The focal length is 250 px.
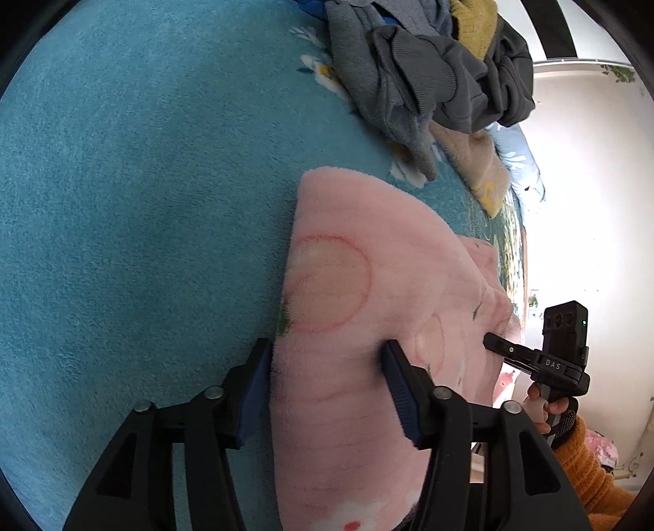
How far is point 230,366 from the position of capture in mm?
104

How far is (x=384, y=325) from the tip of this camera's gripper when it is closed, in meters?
0.04

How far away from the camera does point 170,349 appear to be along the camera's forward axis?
0.09 metres

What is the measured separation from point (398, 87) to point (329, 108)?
5.9 cm

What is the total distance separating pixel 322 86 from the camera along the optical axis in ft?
0.46

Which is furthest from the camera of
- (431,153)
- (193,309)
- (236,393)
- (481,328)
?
(481,328)

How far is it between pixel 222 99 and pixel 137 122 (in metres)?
0.05

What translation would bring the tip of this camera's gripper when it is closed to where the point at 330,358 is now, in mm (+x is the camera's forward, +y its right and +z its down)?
(-27, 2, -2)

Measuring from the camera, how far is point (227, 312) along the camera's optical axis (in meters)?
0.10

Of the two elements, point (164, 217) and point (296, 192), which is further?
point (296, 192)

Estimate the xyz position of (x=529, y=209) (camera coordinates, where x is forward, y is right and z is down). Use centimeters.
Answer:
(77.8, 87.5, -30.8)

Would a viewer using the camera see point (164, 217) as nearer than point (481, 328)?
Yes

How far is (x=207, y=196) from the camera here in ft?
0.32

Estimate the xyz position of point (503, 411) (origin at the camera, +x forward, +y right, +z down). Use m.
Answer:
(0.058, 0.057, 0.042)

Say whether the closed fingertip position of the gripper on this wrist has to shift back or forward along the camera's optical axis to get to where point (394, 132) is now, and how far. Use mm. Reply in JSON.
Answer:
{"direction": "forward", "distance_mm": 29}

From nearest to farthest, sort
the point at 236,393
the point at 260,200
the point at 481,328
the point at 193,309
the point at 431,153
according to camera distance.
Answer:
the point at 236,393 < the point at 193,309 < the point at 260,200 < the point at 431,153 < the point at 481,328

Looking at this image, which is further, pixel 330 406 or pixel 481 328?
pixel 481 328

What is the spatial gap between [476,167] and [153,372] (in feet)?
1.31

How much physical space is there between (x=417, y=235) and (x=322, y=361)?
78 mm

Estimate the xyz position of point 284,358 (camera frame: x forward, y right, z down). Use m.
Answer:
(0.104, -0.018, 0.033)

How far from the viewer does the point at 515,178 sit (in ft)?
2.06

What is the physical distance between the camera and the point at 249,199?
112 mm

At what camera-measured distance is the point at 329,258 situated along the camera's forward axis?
0.11m

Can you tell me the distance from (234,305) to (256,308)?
0.44 inches

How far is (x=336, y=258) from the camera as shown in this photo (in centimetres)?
11.0

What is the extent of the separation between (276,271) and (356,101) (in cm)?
14.8

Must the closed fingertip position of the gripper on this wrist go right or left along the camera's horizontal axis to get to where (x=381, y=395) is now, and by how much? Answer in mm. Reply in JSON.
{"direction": "right", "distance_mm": 27}
